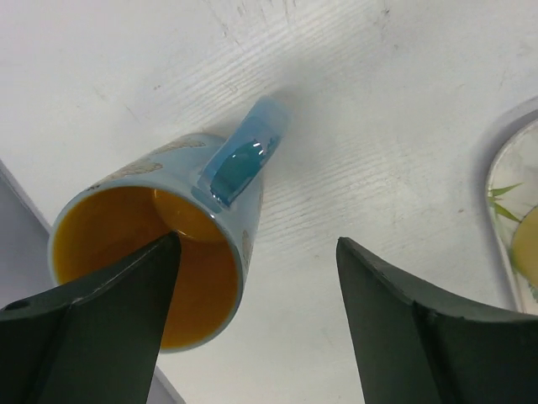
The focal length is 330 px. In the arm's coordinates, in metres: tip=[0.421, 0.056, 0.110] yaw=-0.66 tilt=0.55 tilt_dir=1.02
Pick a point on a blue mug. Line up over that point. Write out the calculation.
Blue mug: at (210, 172)
Where the gripper would land: (256, 243)
Gap right in the image ≈ -0.017 m
Gap up in the image ≈ 0.035 m
Image right, in the arm's axes = (cos(yaw), sin(yaw)) = (cos(-0.66), sin(-0.66)) = (0.790, -0.613)
Image up, in the arm's axes = (-sin(yaw), cos(yaw)) = (0.613, 0.790)
Move = gap right × image right + gap up × image up = -0.017 × (0.790, -0.613) + 0.035 × (0.613, 0.790) = (0.008, 0.038) m
Target = tip + move = (0.421, 0.056) + (0.008, 0.038) = (0.429, 0.094) m
Length of the move = √(0.008² + 0.038²) = 0.039 m
Lined up already (within 0.02 m)? 0.039 ≥ 0.02, so no
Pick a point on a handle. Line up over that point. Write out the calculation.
Handle: at (238, 162)
Where the gripper would land: (256, 243)
Gap right in the image ≈ -0.006 m
Gap up in the image ≈ 0.039 m
Image right, in the arm's axes = (cos(yaw), sin(yaw)) = (cos(-0.66), sin(-0.66)) = (0.790, -0.613)
Image up, in the arm's axes = (-sin(yaw), cos(yaw)) = (0.613, 0.790)
Move = gap right × image right + gap up × image up = -0.006 × (0.790, -0.613) + 0.039 × (0.613, 0.790) = (0.019, 0.034) m
Target = tip + move = (0.421, 0.056) + (0.019, 0.034) = (0.440, 0.090) m
Length of the move = √(0.019² + 0.034²) = 0.039 m
Lined up already (within 0.02 m)? 0.039 ≥ 0.02, so no
